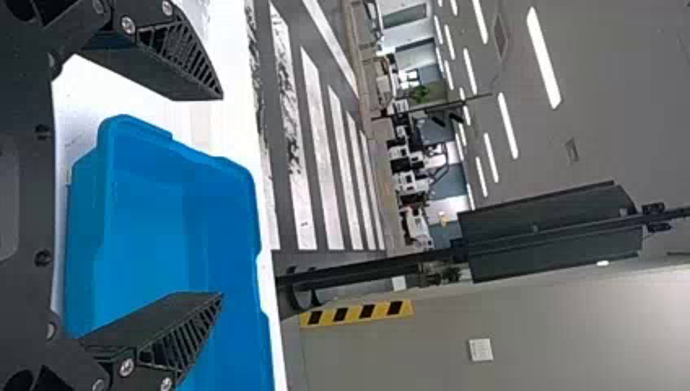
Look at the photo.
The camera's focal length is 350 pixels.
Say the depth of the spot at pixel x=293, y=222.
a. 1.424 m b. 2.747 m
b
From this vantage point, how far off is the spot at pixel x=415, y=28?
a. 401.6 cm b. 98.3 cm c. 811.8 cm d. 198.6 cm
c
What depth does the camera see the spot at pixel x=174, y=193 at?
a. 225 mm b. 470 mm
b
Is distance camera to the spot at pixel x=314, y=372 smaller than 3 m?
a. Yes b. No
a
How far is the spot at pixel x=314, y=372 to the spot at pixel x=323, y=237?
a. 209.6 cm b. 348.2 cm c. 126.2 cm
c
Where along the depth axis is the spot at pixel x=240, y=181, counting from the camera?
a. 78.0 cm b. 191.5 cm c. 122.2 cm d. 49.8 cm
d
